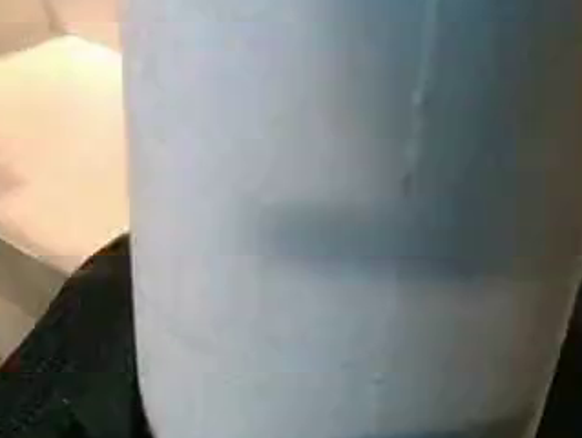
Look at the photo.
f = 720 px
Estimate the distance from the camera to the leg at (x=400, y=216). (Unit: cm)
roughly 5.1 cm

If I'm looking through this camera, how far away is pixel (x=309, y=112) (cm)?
roughly 4.8 cm

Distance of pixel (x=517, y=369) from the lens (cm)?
roughly 6.1 cm

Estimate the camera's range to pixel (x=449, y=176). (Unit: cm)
roughly 5.0 cm

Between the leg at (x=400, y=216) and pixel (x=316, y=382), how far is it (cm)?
roughly 1.6 cm

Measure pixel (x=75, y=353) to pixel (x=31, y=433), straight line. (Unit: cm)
roughly 1.1 cm

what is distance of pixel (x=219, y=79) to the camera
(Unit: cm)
roughly 4.9 cm

